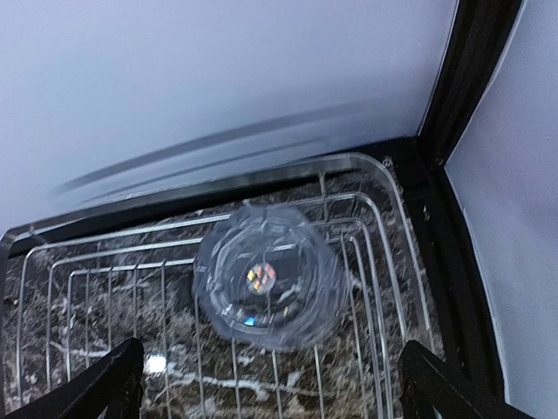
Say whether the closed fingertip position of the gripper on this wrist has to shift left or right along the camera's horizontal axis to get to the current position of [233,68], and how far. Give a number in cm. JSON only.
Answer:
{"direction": "left", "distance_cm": 2.5}

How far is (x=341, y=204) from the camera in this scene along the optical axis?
0.838 ft

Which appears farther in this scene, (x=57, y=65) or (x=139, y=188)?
(x=139, y=188)

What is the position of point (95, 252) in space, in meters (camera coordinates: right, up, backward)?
(-0.195, -0.047, -0.291)

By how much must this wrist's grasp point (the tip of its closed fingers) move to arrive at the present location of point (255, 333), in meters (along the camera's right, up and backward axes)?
(-0.007, -0.003, -0.032)

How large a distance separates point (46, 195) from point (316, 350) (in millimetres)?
313

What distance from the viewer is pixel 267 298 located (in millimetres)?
129

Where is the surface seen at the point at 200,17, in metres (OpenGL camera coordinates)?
(-0.040, 0.110, -0.144)

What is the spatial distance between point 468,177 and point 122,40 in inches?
12.17

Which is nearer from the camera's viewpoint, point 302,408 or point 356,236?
point 302,408

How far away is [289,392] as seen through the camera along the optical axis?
20.5 cm

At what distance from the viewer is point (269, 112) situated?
0.228m

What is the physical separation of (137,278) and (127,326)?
50 mm

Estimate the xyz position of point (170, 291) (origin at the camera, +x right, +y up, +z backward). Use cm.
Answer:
(-9.2, -7.4, -25.7)

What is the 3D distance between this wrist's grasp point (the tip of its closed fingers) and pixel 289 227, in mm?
62

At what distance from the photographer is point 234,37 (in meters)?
0.162

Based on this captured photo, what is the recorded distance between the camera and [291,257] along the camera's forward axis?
0.132m

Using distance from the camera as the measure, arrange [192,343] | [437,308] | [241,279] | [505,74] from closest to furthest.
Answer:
[241,279], [505,74], [437,308], [192,343]

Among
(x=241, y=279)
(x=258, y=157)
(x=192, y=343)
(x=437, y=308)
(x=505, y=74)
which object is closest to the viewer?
(x=241, y=279)

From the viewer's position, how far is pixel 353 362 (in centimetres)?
20.4

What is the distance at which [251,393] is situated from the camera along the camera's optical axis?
21.0 cm

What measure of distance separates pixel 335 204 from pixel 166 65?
175 mm

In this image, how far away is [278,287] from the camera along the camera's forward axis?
12.9cm

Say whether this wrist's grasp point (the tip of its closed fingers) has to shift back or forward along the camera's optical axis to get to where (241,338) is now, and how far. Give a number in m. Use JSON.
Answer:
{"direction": "forward", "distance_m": 0.032}

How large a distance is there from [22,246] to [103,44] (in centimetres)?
35.2

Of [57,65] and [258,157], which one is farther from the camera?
[258,157]

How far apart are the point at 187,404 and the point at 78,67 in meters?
0.273
